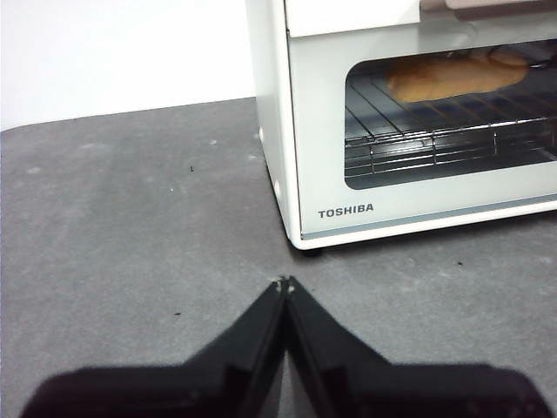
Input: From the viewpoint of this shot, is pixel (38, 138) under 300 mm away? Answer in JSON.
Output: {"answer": false}
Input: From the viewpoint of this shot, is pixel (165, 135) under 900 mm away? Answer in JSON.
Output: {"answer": true}
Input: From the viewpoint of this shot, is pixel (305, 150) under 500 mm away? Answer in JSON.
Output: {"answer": true}
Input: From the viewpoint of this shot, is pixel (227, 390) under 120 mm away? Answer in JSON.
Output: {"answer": true}
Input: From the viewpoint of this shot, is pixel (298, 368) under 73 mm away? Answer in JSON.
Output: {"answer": false}
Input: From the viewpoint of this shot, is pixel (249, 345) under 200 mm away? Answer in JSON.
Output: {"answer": true}
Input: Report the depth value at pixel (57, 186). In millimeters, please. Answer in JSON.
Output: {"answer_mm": 476}
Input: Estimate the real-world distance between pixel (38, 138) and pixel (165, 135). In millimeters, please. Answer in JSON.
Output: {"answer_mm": 209}
